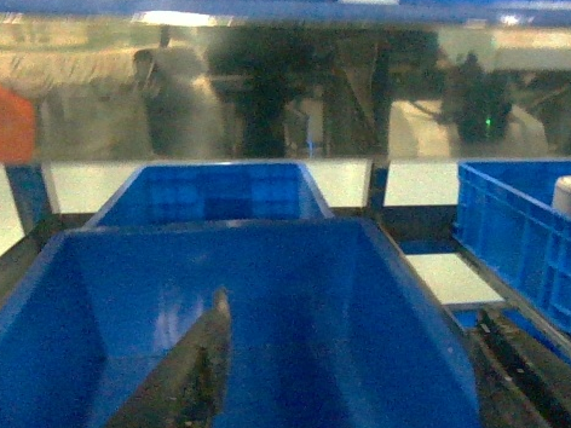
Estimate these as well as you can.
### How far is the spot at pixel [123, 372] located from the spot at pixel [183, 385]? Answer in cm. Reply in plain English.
distance from the spot at pixel [123, 372] to the spot at pixel [183, 385] is roughly 56.3 centimeters

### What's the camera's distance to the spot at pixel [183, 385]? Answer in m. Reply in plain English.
From where the picture was taken, the spot at pixel [183, 385] is about 0.075 meters away.

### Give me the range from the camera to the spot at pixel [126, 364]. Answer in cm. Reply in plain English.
The spot at pixel [126, 364] has a depth from the camera of 59.7 centimeters.

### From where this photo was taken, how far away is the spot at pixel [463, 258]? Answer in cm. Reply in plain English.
The distance from the camera to the spot at pixel [463, 258] is 101.2 centimeters.

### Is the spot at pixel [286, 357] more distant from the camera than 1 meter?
no

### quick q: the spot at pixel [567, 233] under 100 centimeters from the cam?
yes

